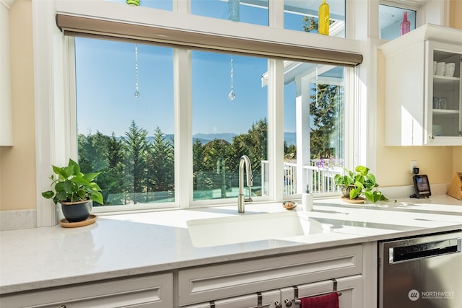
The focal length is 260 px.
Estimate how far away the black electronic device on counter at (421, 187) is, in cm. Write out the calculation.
Endpoints: (421, 174), (421, 198)
Physical span ≈ 20.5 cm
Span in pixels = 198 - 174 = 24 px
Depth = focal length · physical span / span in pixels = 260 · 20.5 / 24 = 222.1 cm
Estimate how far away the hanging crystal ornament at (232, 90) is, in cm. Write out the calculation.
Endpoints: (232, 58), (231, 100)
Physical span ≈ 32.0 cm
Span in pixels = √((232 - 231)² + (100 - 58)²) = 42 px
Depth = focal length · physical span / span in pixels = 260 · 32.0 / 42 = 198.1 cm
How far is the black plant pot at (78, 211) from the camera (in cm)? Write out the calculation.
Endpoints: (60, 203), (92, 203)
Physical span ≈ 17.5 cm
Span in pixels = 92 - 60 = 32 px
Depth = focal length · physical span / span in pixels = 260 · 17.5 / 32 = 142.2 cm
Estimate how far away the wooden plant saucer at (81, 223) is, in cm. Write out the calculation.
Endpoints: (58, 224), (97, 217)
Physical span ≈ 21.8 cm
Span in pixels = √((97 - 58)² + (224 - 217)²) = 40 px
Depth = focal length · physical span / span in pixels = 260 · 21.8 / 40 = 141.7 cm
